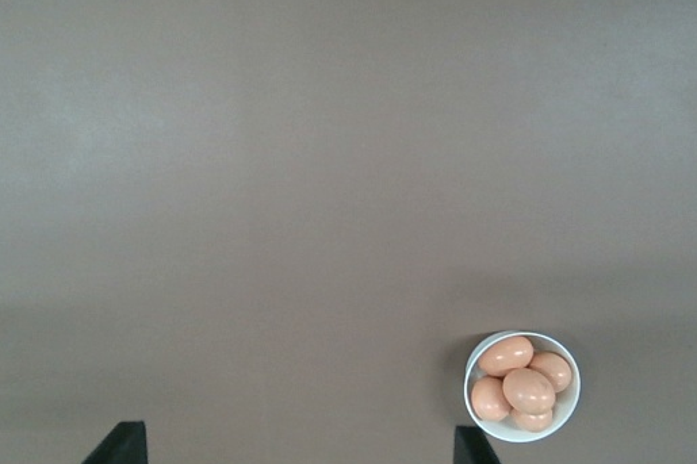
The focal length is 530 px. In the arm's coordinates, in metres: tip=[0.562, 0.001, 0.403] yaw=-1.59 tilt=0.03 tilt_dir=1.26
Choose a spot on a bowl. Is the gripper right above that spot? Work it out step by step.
Bowl: pixel (502, 429)
Going straight down, the gripper lands at: (336, 261)
Error right in the picture: about 0.169 m
Error up in the picture: about -0.173 m
Picture right, in the arm's axes = (cos(yaw), sin(yaw)) = (cos(-1.59), sin(-1.59)) = (-0.019, -1.000)
Picture up, in the arm's axes = (-sin(yaw), cos(yaw)) = (1.000, -0.019)
Move = error right * picture right + error up * picture up = 0.169 * (-0.019, -1.000) + (-0.173) * (1.000, -0.019) = (-0.176, -0.166) m
Goal = tip + move = (0.562, 0.001) + (-0.176, -0.166) = (0.386, -0.165) m
Length of the move = sqrt((-0.176)^2 + (-0.166)^2) = 0.242 m
Lined up (within 0.02 m)? 0.242 >= 0.02, so no
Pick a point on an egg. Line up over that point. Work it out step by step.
Egg: pixel (512, 352)
Going straight down, the gripper lands at: (336, 261)
Error right in the picture: about 0.179 m
Error up in the picture: about -0.092 m
Picture right, in the arm's axes = (cos(yaw), sin(yaw)) = (cos(-1.59), sin(-1.59)) = (-0.019, -1.000)
Picture up, in the arm's axes = (-sin(yaw), cos(yaw)) = (1.000, -0.019)
Move = error right * picture right + error up * picture up = 0.179 * (-0.019, -1.000) + (-0.092) * (1.000, -0.019) = (-0.095, -0.177) m
Goal = tip + move = (0.562, 0.001) + (-0.095, -0.177) = (0.467, -0.176) m
Length of the move = sqrt((-0.095)^2 + (-0.177)^2) = 0.201 m
Already lined up (within 0.02 m)? 0.201 >= 0.02, so no
